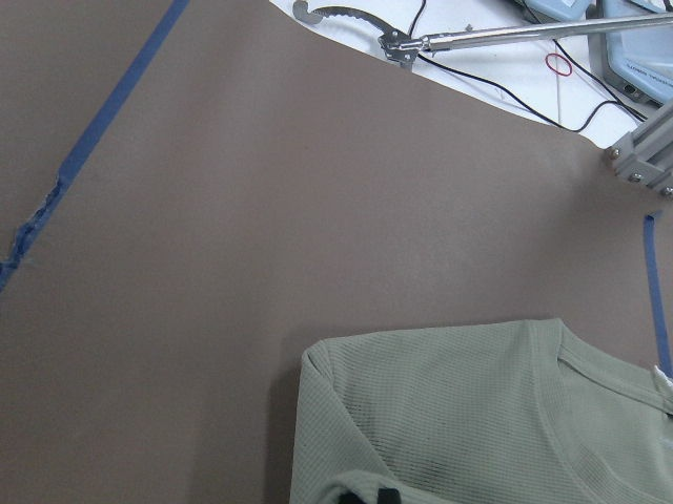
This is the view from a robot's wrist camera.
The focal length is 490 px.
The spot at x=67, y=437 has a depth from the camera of 21.2 centimetres.
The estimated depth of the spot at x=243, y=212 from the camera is 29.2 centimetres.
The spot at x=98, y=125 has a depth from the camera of 29.0 centimetres.
